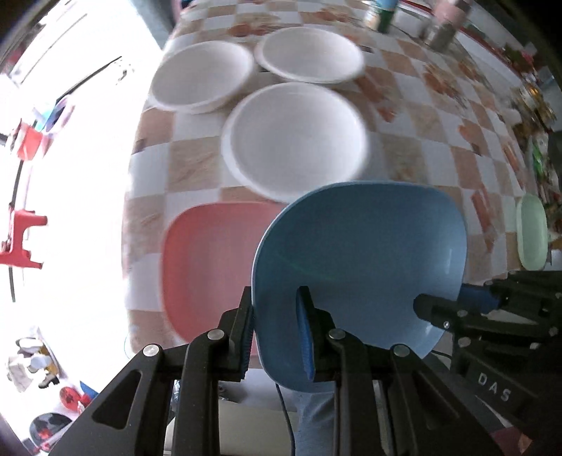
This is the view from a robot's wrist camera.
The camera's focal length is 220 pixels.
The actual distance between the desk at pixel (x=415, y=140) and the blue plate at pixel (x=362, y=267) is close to 222 mm.
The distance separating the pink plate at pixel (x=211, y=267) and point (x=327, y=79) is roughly 267 mm.
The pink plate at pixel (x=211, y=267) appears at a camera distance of 207 mm.
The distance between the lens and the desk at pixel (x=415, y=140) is 230 mm.
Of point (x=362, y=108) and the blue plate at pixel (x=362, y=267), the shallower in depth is the blue plate at pixel (x=362, y=267).
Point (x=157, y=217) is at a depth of 210 mm.
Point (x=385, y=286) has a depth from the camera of 143 mm.
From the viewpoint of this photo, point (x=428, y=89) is 237 mm away.
